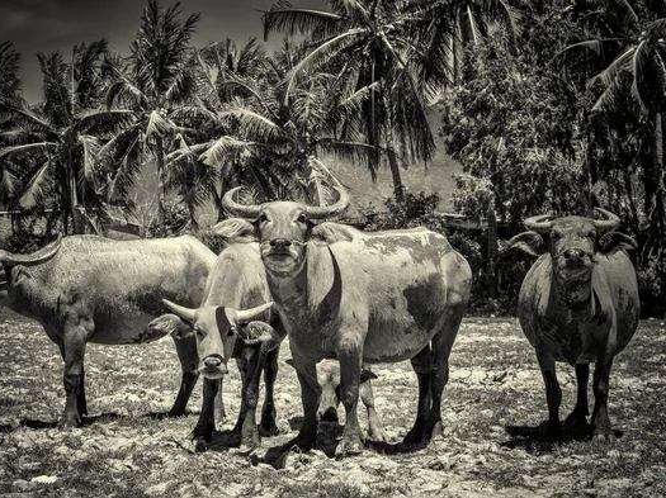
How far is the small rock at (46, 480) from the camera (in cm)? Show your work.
Edge pixels: (31, 479), (57, 480)
Physical size ≈ 24.7 cm
Size in the image = sqrt((57 - 31)^2 + (480 - 479)^2) = 26 px
Focal length ≈ 750 px
Depth = focal length * physical size / size in the image = 750 * 24.7 / 26 = 712.5 cm
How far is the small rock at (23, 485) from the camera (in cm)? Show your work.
Edge pixels: (13, 482), (37, 486)
Physical size ≈ 21.8 cm
Size in the image = sqrt((37 - 13)^2 + (486 - 482)^2) = 24 px
Depth = focal length * physical size / size in the image = 750 * 21.8 / 24 = 681.2 cm
